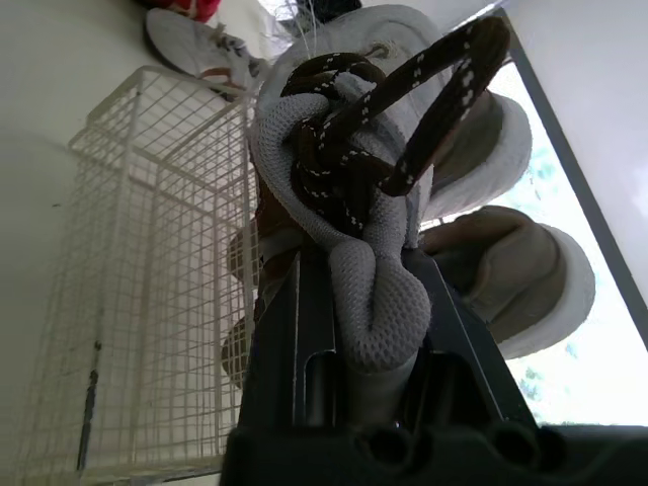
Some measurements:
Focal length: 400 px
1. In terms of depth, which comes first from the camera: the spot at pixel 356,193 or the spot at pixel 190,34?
the spot at pixel 356,193
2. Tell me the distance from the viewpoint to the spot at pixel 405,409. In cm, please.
6.5 centimeters
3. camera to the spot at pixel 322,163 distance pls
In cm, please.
7.4 centimeters
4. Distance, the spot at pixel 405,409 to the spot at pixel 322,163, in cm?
4.5 centimeters
